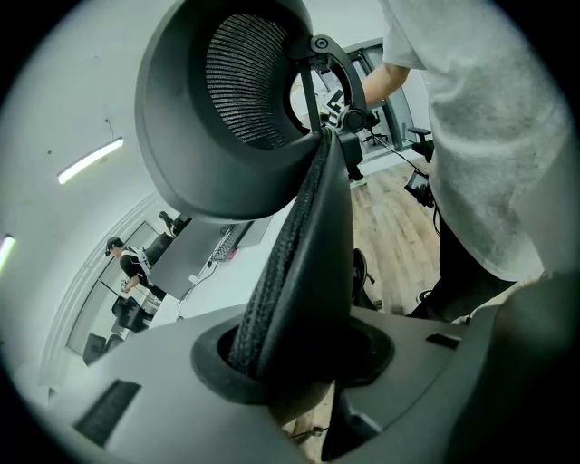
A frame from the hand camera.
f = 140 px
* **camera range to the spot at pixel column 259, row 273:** 47.5 centimeters
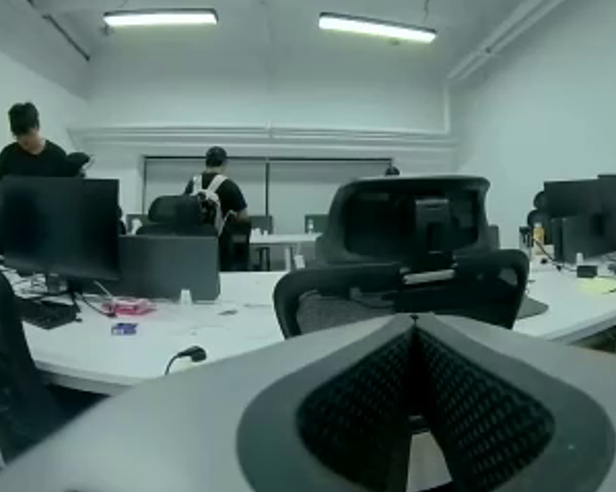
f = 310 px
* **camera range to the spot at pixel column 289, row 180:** 454.5 centimeters
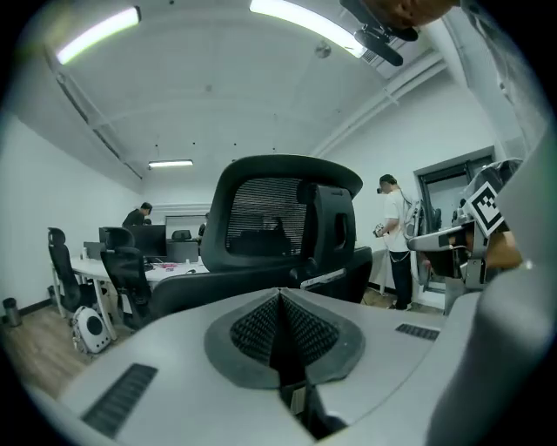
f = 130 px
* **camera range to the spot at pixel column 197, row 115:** 202.8 centimeters
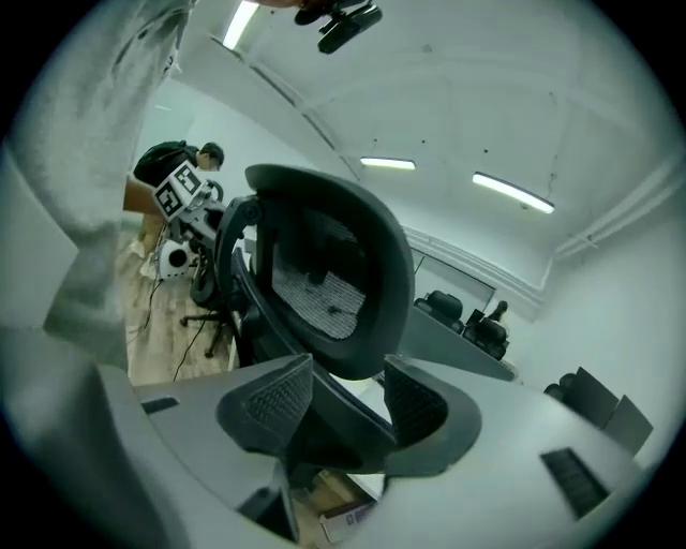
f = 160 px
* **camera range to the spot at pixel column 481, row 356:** 53.9 centimeters
